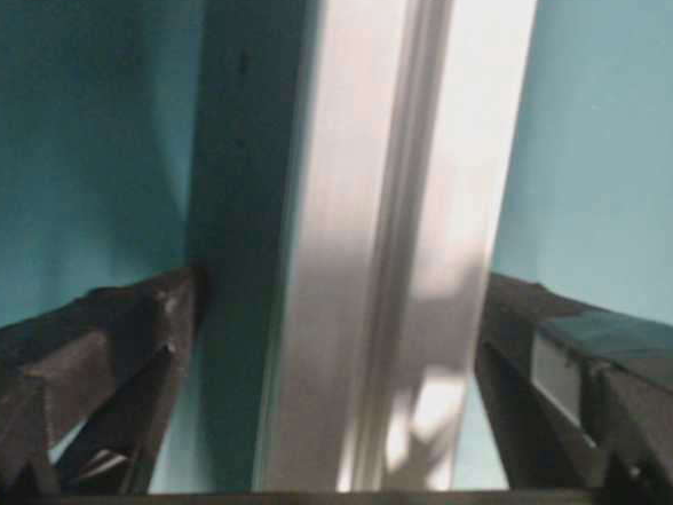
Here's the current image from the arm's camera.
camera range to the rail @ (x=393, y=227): 115 millimeters
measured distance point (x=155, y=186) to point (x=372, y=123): 59 millimeters
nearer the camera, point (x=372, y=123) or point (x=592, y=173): point (x=372, y=123)
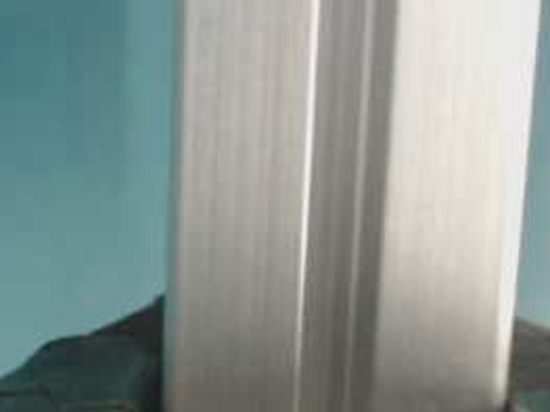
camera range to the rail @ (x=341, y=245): 113 millimeters
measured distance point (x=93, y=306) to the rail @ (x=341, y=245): 192 millimeters
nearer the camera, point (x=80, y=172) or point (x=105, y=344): point (x=105, y=344)
